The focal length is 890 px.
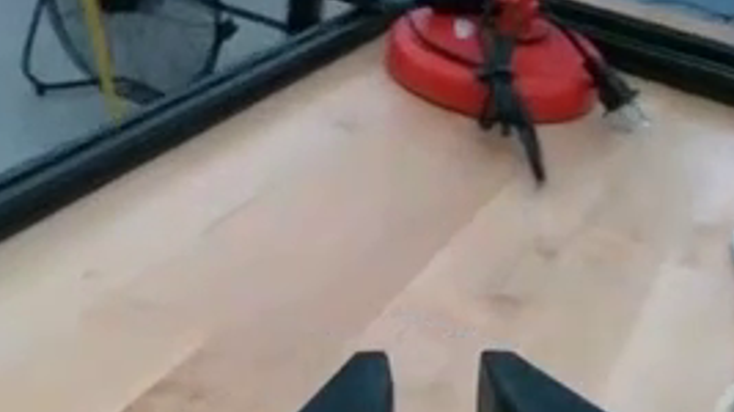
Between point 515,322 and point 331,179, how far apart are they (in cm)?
13.7

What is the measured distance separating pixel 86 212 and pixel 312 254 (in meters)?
0.110

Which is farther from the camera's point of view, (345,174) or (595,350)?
(345,174)

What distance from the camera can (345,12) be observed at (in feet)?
2.133

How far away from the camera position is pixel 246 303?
0.379 metres

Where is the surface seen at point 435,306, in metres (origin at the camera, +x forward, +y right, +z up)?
(0.395, 0.030, -0.045)

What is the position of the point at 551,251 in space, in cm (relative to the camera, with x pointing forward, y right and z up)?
(44.5, 9.1, -2.3)

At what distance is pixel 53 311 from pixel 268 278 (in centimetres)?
9.2

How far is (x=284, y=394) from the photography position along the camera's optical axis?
0.336 m

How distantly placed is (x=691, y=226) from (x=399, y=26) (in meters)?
0.247

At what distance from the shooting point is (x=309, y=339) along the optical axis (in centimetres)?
36.4

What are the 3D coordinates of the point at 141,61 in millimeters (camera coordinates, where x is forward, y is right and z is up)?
(2266, -575, 367)

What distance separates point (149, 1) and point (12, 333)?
1.991m

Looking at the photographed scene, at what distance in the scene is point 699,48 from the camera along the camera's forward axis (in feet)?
2.237

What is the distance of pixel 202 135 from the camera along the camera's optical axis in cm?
50.1

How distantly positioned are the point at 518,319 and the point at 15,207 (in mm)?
231

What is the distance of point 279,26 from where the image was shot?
2.988 metres

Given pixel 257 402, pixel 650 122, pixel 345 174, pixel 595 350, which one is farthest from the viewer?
pixel 650 122

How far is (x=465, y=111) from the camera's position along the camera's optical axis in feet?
1.849

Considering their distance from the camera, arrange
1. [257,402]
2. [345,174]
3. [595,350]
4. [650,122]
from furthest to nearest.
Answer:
[650,122] > [345,174] > [595,350] > [257,402]

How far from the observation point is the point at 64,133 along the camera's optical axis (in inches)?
87.32

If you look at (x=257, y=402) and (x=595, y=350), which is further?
(x=595, y=350)
